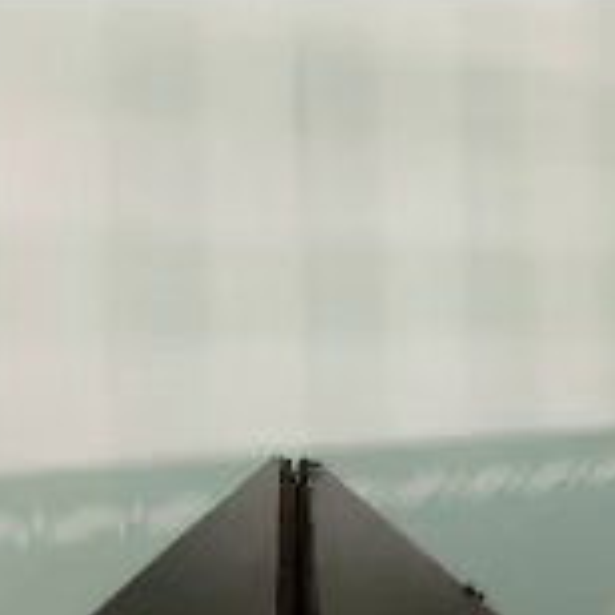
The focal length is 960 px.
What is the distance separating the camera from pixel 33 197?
33.2cm

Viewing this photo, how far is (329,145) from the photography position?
38.6 cm

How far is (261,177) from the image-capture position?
0.37 metres

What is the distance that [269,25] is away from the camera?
14.78 inches

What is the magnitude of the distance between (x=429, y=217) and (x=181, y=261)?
0.368 ft

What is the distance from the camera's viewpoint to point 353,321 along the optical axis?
0.39 m

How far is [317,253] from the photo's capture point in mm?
381

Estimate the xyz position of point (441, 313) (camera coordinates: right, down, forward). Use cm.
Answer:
(5.6, 0.3, 40.5)

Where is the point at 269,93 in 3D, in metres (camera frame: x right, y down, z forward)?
(-0.015, -0.083, 0.375)

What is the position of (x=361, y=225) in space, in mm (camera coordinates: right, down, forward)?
(22, -33, 391)

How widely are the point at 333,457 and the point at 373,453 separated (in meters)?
0.02

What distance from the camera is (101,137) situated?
34.4 cm

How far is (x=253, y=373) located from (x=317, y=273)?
1.89 inches

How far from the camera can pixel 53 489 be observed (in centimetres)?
32.9

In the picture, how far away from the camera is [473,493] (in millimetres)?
406

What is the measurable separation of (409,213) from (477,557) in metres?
0.15

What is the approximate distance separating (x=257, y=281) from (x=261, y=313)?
0.01 m

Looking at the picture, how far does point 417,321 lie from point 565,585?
138mm
